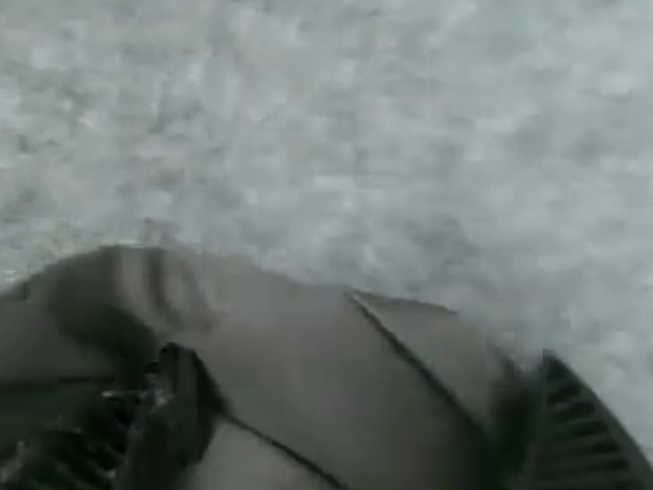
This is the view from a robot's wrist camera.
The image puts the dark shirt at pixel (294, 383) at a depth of 12.2 centimetres.
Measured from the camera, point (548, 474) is 10.1 centimetres away.
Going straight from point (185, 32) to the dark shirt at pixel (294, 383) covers 5.3 centimetres.
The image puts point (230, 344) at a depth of 12.3 centimetres.
